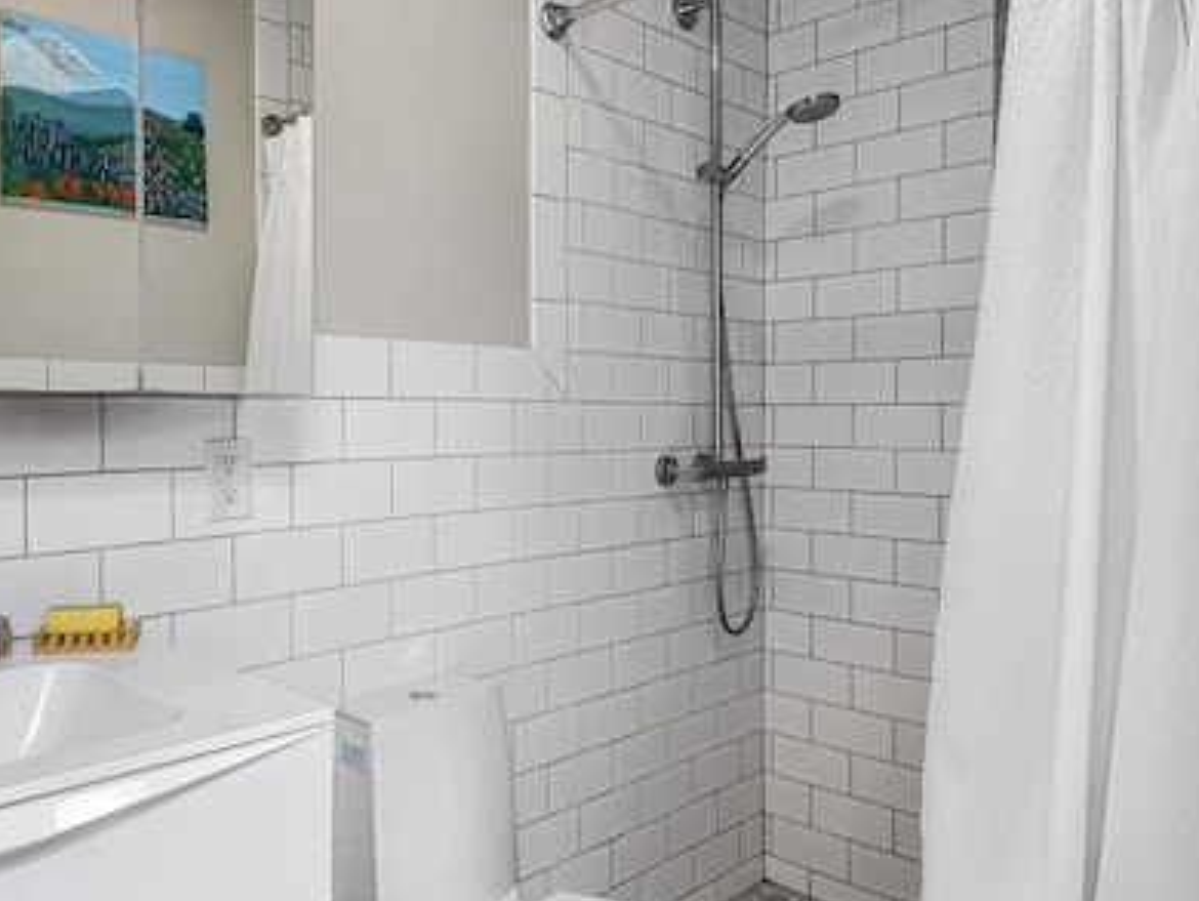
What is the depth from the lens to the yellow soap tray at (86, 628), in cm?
127.6
